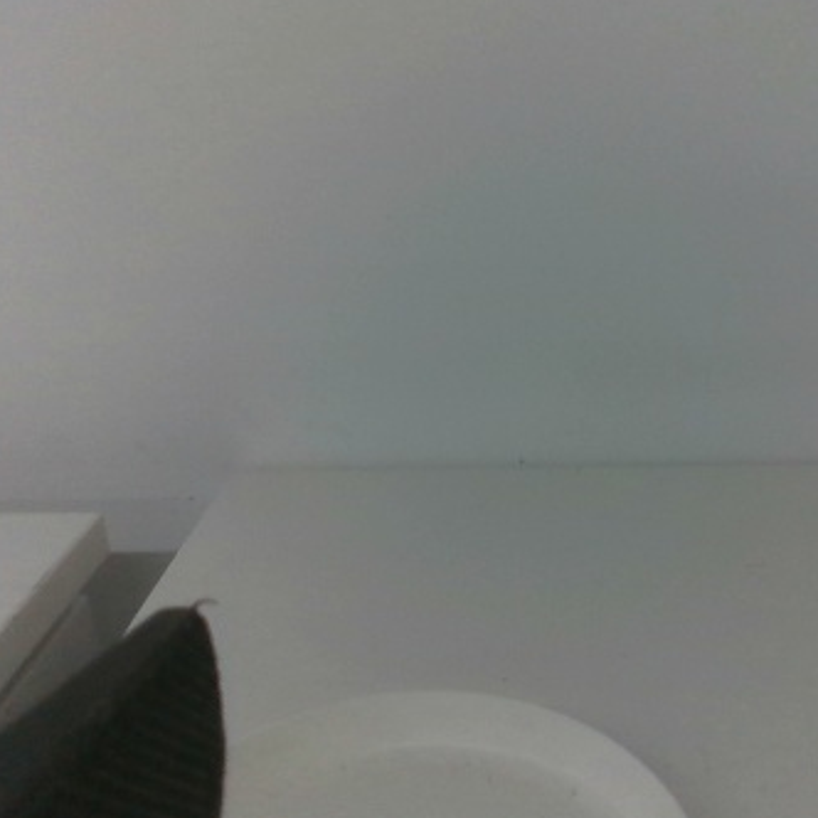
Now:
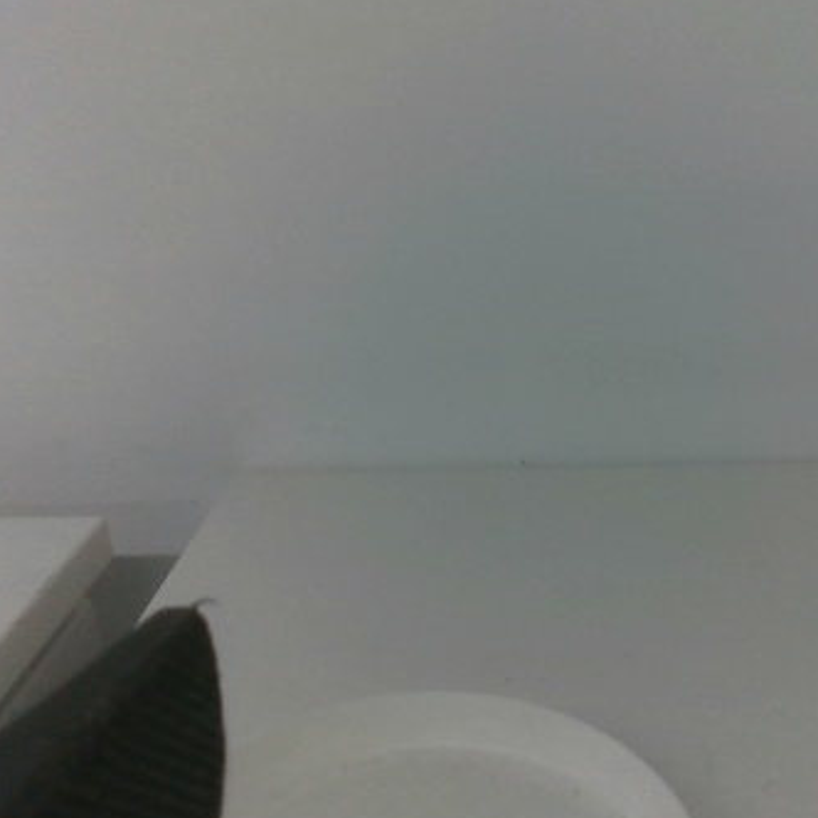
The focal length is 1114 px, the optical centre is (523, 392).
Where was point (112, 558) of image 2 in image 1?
[108, 554]
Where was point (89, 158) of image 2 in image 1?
[88, 153]
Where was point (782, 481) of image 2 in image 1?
[781, 482]
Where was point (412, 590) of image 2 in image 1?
[410, 588]
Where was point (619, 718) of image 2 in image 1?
[618, 718]
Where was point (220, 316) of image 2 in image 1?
[218, 312]
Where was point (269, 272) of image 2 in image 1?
[268, 268]
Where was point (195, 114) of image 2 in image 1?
[195, 109]
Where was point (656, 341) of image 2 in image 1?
[656, 340]
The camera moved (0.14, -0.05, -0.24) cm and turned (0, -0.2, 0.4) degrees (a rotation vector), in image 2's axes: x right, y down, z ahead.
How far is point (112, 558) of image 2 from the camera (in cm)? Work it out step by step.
Same point in image 1: (108, 554)
Lens distortion: small
Corrected for the turn = (108, 554) rotated by (0, 0.2, -0.4) degrees = (114, 557)
Parallax in x = 114 - 112 = 2 px, too small to triangulate
Estimated depth ~ 62.5 cm
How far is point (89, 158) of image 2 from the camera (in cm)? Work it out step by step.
Same point in image 1: (88, 153)
Lens distortion: small
Corrected for the turn = (88, 153) rotated by (0, 0.2, -0.4) degrees = (91, 156)
Parallax in x = 91 - 89 = 2 px, too small to triangulate
Estimated depth ~ 60.9 cm
